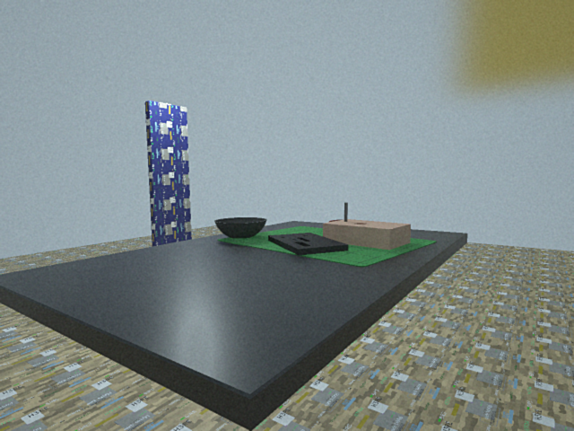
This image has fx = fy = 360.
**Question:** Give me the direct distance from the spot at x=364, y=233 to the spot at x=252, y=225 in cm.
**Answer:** 26.9 cm

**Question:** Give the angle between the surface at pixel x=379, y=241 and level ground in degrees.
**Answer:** 90°

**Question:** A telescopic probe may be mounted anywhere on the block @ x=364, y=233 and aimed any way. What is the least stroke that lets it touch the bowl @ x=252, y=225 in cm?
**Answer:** 15.1 cm

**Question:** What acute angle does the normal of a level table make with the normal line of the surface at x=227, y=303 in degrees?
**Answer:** 0°

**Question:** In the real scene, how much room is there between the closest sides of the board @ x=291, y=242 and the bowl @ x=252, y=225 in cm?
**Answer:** 4.1 cm

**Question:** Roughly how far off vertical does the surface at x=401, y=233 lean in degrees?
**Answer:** 0°

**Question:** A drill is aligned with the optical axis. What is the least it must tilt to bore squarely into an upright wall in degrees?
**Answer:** 6°

